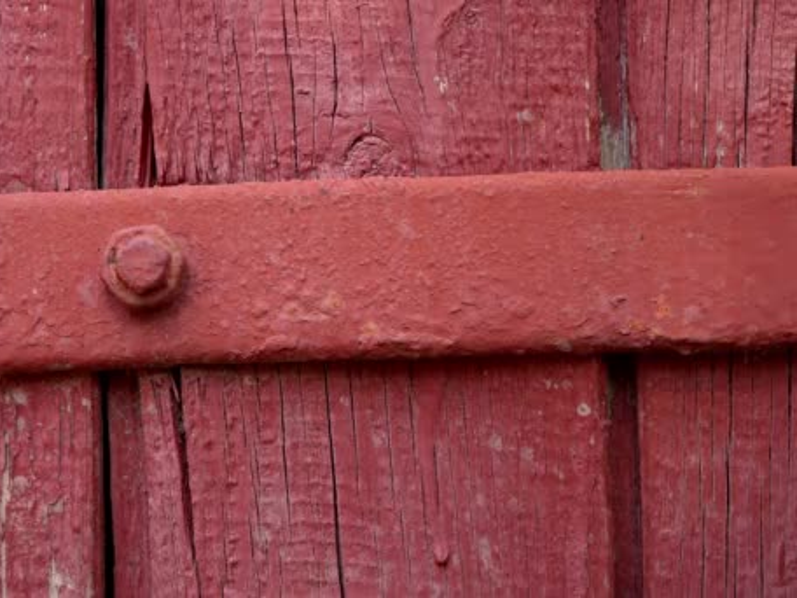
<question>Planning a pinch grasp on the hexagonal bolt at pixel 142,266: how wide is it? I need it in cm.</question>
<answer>2.3 cm.</answer>
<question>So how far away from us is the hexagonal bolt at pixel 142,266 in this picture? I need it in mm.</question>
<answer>359 mm.</answer>
